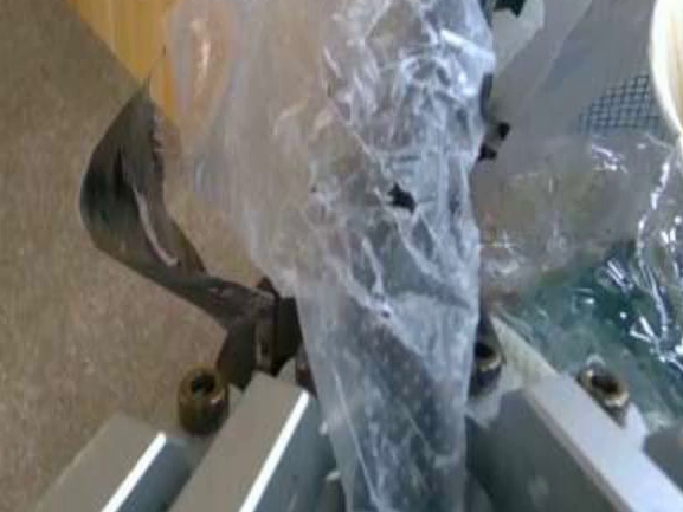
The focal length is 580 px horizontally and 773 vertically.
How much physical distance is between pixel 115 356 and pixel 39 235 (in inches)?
3.57

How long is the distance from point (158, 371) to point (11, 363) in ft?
0.31

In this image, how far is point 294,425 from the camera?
3.43 inches

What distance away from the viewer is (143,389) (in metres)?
0.39

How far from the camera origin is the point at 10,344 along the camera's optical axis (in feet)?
1.24

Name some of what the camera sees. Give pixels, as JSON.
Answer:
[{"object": "crinkled plastic liner", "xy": [342, 136]}]

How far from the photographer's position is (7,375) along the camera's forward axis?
370 mm

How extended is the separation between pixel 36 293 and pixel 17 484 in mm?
98

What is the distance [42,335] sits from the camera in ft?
1.26

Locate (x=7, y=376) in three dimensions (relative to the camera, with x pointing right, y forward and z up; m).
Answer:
(-0.221, 0.370, -0.060)

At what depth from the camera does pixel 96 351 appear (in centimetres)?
39.1

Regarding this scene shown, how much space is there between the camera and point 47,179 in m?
0.42

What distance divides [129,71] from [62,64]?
0.179 ft

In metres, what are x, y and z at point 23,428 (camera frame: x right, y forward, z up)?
(-0.205, 0.362, -0.084)

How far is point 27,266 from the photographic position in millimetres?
398
